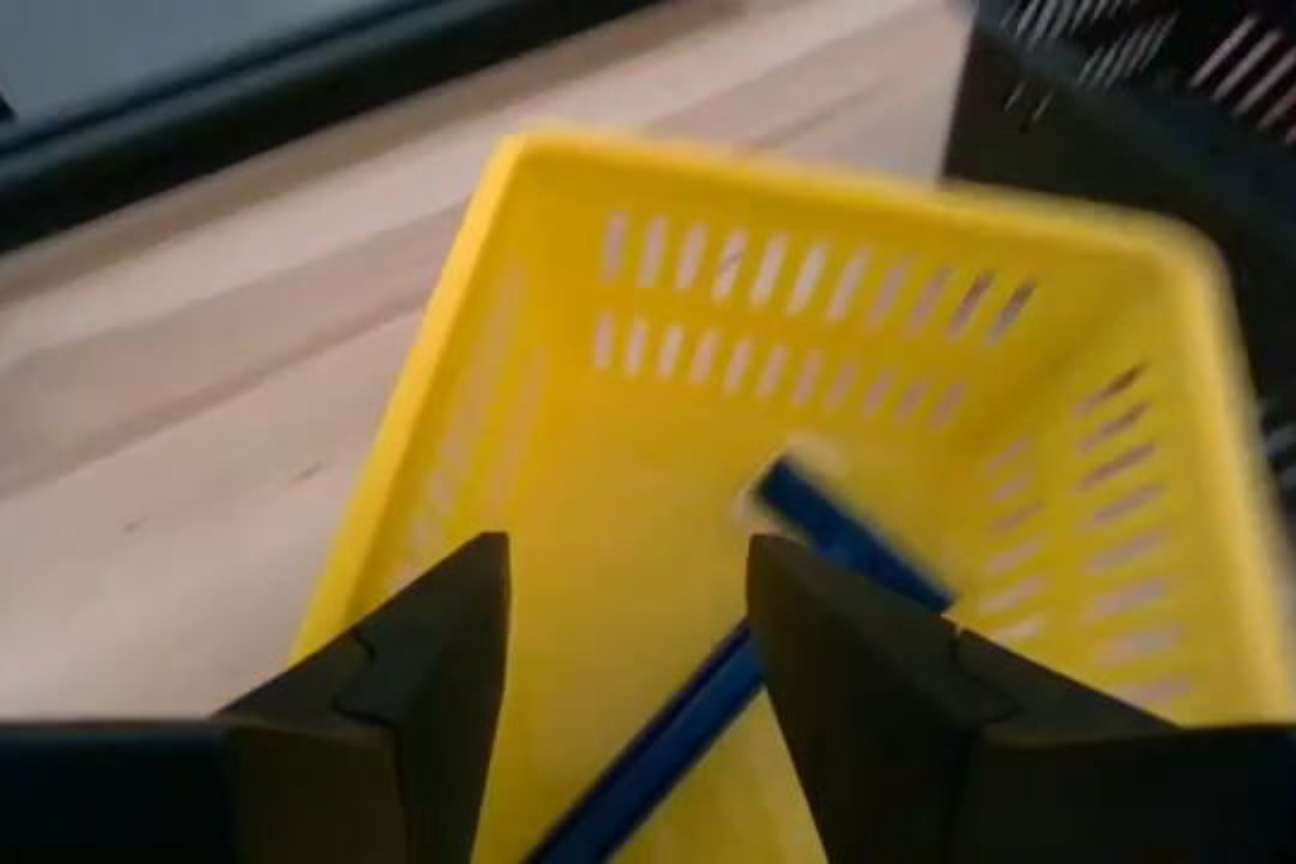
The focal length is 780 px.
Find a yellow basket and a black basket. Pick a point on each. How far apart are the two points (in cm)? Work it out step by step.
Yellow basket: pixel (704, 308), depth ≈ 14.8 cm
Black basket: pixel (1088, 85), depth ≈ 14.7 cm
Offset in the image plane ≈ 8.5 cm
Depth offset = 14.8 − 14.7 = 0.1 cm
Total distance = √(offset in the image plane² + depth offset²) = √(8.5² + 0.1²) = 8.5 cm
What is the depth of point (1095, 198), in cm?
15.3
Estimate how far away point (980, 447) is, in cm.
15.4
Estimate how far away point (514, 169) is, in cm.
13.1
